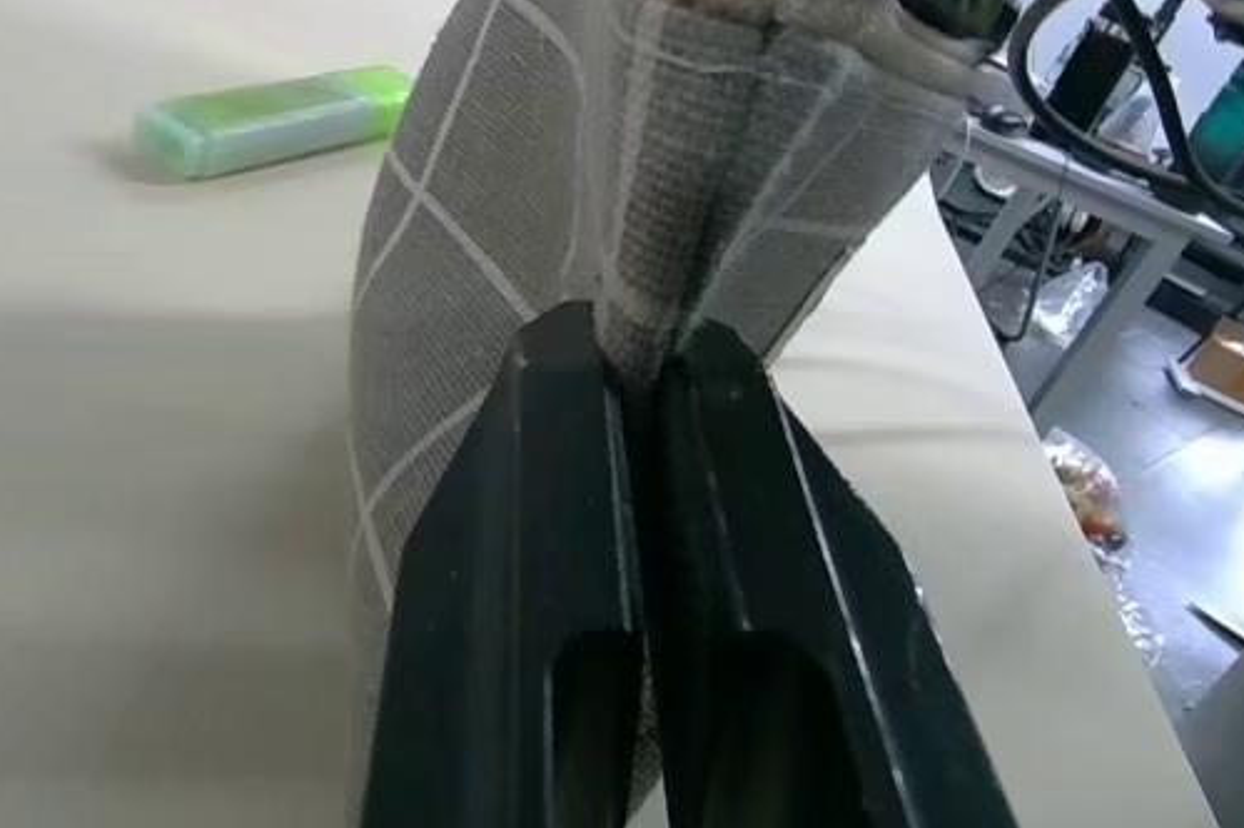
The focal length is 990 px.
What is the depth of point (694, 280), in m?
0.07
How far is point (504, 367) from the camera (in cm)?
7.4
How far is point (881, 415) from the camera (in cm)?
29.8
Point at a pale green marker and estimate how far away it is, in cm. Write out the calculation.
Location: (272, 118)
Opposite edges: (265, 85), (281, 163)
Span in the image = sqrt((281 - 265)^2 + (163 - 85)^2) = 80 px
True span: about 2.4 cm
Distance from the camera = focal length * true span / span in the image = 990 * 2.4 / 80 = 29.7 cm
